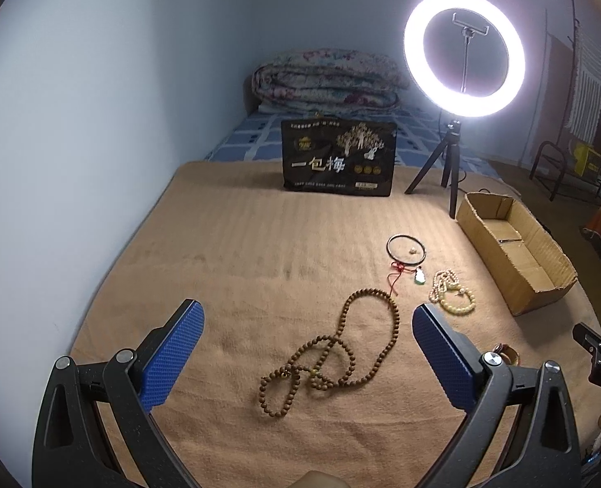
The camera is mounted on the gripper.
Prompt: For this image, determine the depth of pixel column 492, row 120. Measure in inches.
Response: I'd say 54.3 inches.

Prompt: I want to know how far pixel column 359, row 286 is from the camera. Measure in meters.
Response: Pixel column 359, row 286 sits about 0.350 meters away.

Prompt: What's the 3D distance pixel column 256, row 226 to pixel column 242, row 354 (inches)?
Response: I'd say 9.4 inches.

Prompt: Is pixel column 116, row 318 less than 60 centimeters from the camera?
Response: Yes.

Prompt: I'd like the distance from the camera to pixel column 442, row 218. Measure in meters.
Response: 0.468 meters or so.

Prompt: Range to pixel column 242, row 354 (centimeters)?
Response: 27.7 centimeters, roughly.

